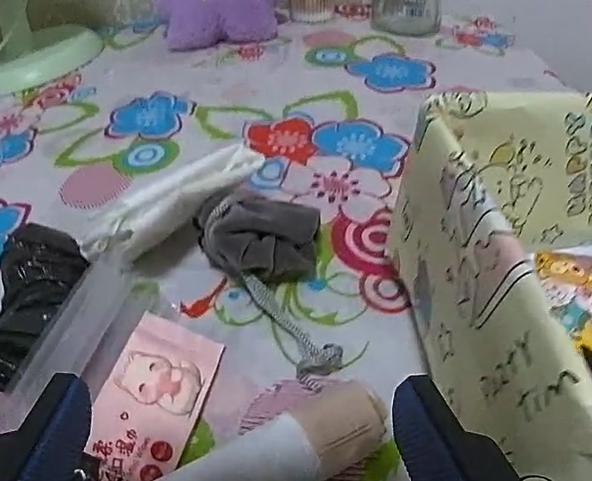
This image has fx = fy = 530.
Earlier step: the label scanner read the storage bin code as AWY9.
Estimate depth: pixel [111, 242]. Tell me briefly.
It's roughly 234 mm from the lens.
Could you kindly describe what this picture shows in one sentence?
The picture shows a table with a colourful flowery cloth, holding a grey drawstring pouch, a pink packet, white and black rolled items and a pale yellow box with drawings on it, with dark gripper tips at the bottom edge.
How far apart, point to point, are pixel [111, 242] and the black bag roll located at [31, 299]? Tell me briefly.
It's about 47 mm.
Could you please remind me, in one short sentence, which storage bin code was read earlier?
The storage bin code read earlier was AWY9.
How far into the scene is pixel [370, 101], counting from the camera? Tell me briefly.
It's roughly 415 mm from the lens.
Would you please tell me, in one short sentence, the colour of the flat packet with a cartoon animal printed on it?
The packet is pink.
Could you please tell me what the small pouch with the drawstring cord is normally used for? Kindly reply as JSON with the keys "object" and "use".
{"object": "drawstring pouch", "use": "holding and carrying small items"}
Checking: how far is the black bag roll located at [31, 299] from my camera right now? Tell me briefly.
The black bag roll located at [31, 299] sits about 220 mm away.
